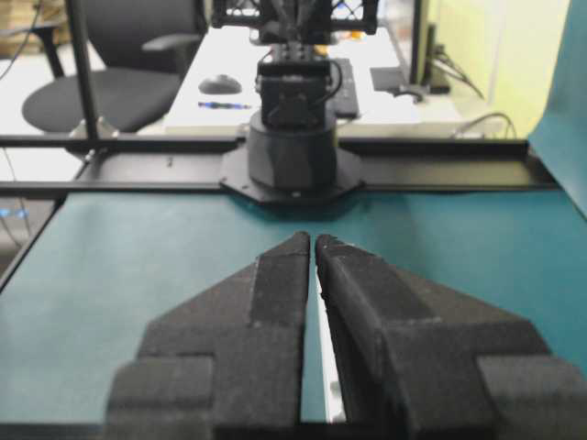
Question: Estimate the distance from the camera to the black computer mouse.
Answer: About 1.244 metres

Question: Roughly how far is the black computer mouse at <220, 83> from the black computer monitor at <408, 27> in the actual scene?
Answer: About 0.409 metres

